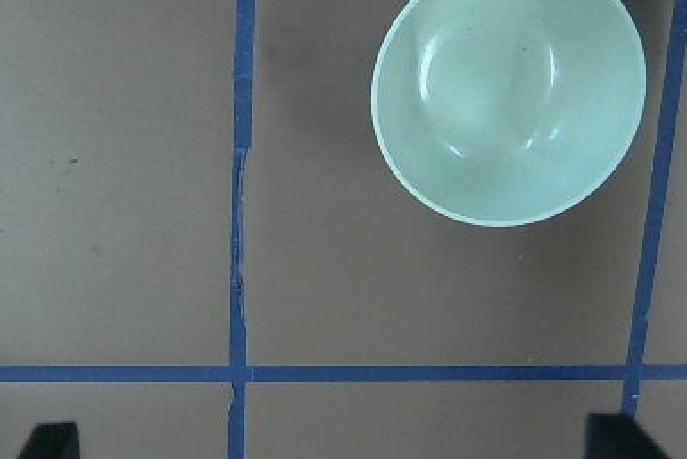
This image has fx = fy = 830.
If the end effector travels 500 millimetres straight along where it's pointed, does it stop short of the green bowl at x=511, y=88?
No
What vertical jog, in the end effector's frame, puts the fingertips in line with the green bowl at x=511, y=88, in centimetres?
5.2 centimetres up
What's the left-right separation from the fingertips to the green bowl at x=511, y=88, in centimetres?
12.0 centimetres to the right
